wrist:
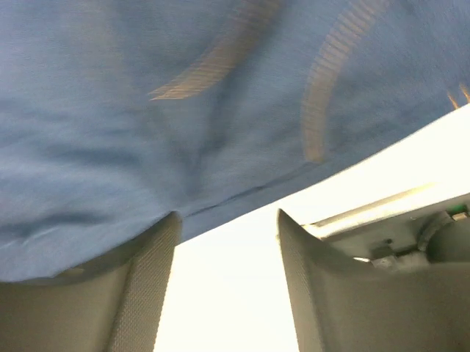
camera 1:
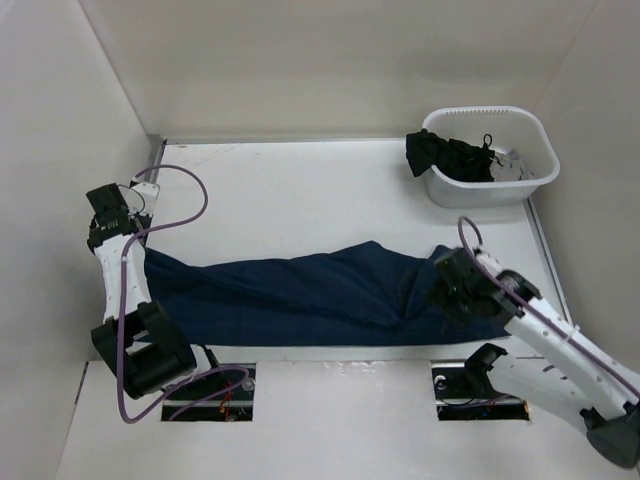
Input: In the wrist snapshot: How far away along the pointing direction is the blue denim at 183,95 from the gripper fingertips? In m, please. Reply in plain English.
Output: I'd say 0.101 m.
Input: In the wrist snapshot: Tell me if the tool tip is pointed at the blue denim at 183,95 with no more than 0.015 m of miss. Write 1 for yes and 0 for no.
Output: 0
